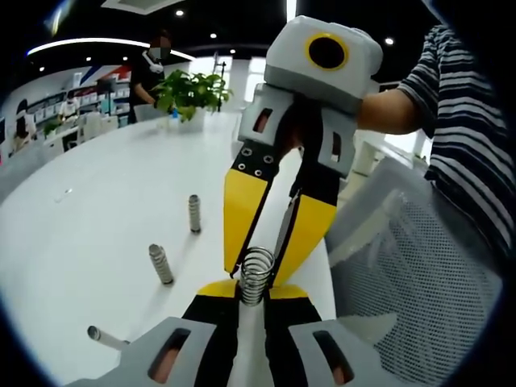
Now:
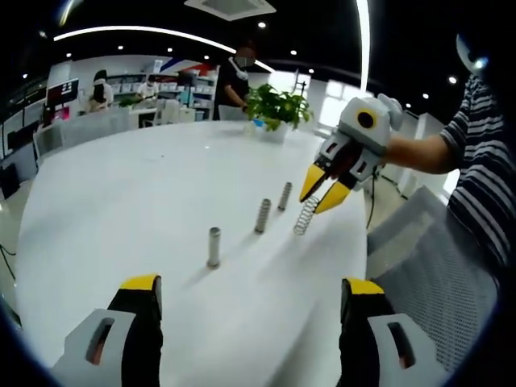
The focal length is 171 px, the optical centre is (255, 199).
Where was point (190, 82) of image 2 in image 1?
[109, 88]
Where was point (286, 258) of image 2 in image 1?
hidden
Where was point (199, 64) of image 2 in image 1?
[119, 67]
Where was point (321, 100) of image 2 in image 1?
[244, 79]
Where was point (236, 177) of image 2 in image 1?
[140, 196]
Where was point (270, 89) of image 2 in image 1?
[181, 75]
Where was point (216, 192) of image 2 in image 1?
[115, 228]
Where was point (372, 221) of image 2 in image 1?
hidden
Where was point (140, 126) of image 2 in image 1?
[65, 149]
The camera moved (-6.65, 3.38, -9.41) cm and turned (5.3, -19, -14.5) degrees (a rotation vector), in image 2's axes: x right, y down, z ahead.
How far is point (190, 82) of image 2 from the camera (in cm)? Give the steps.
Same point in image 1: (109, 88)
Lens distortion: too large to triangulate
Depth by eye: about 301.4 cm
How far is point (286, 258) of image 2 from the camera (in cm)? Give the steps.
Same point in image 1: hidden, so can't triangulate
Depth by eye: about 22.9 cm
